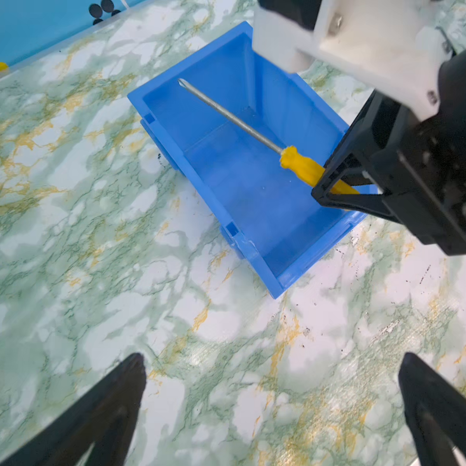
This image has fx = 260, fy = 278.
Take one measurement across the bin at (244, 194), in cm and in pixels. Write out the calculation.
True size ≈ 24.3 cm
Edge pixels: (193, 54), (333, 246)
Apparent size = √((333 - 193)² + (246 - 54)²) = 238 px
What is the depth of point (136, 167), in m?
0.36
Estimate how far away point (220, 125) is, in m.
0.38
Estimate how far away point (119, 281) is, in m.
0.32
